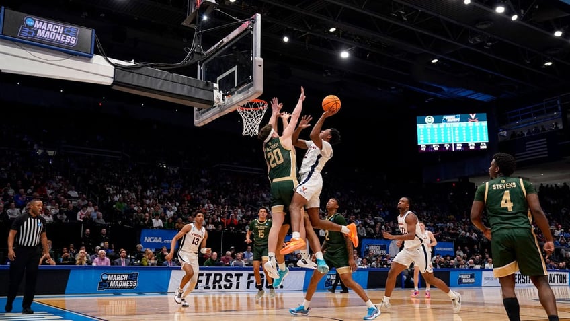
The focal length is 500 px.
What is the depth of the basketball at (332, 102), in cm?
711.7
